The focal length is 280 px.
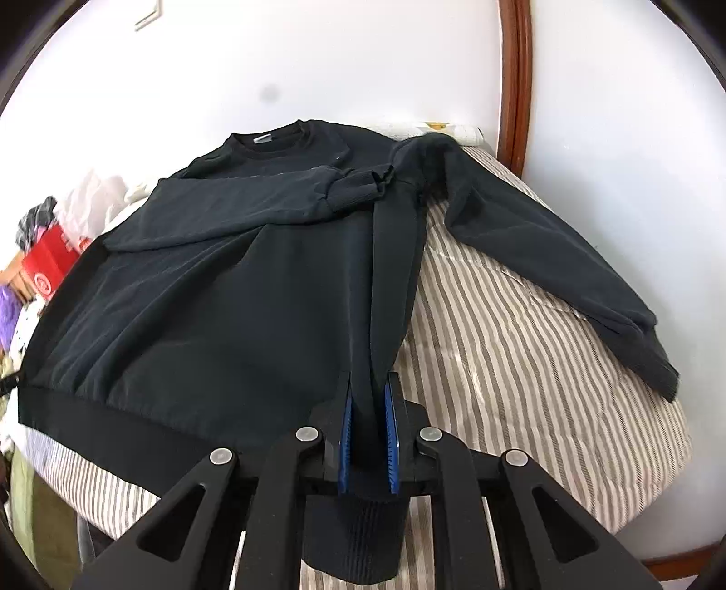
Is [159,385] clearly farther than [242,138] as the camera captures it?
No

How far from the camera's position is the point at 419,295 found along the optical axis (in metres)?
0.226

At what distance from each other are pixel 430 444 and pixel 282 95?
66.5 centimetres

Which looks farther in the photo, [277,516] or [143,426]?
[143,426]

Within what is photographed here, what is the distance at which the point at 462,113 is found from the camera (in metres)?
0.505

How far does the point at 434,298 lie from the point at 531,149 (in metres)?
0.529

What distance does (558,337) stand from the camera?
18.8cm

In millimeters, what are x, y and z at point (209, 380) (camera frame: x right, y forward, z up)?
(-110, 168, -49)

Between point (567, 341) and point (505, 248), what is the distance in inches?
4.38

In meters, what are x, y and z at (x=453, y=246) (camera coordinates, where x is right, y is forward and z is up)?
(0.084, 0.267, 0.063)

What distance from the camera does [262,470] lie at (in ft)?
0.209

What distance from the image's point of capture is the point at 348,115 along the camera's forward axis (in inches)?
20.00

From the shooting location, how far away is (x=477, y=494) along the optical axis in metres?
0.054

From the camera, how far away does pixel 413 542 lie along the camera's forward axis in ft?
0.359

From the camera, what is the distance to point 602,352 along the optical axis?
17.2 centimetres

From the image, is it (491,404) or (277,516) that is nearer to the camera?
(277,516)

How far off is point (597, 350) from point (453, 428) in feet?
0.479
